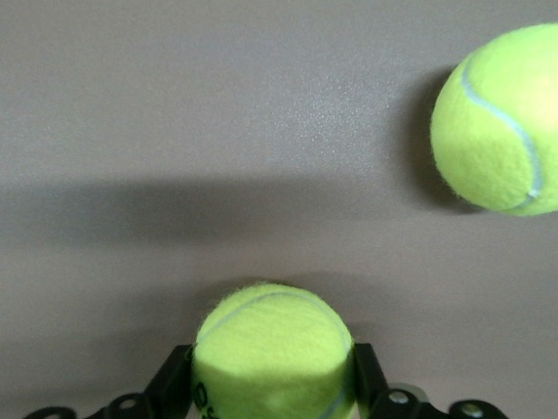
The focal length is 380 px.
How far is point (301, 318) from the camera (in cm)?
14.0
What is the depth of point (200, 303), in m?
0.179
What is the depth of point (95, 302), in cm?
17.6
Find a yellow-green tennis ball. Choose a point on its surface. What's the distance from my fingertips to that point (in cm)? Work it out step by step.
Where the fingertips would meet: pixel (273, 361), depth ≈ 16.4 cm
Yellow-green tennis ball: pixel (521, 117), depth ≈ 11.6 cm
Ahead = object depth − fingertip depth = 11.6 − 16.4 = -4.8 cm
Right of the fingertips ≈ 8.0 cm
Down from the fingertips ≈ -9.3 cm
Distance = √(ahead² + right² + down²) = √((-4.8)² + 8.0² + (-9.3)²) = 13.2 cm
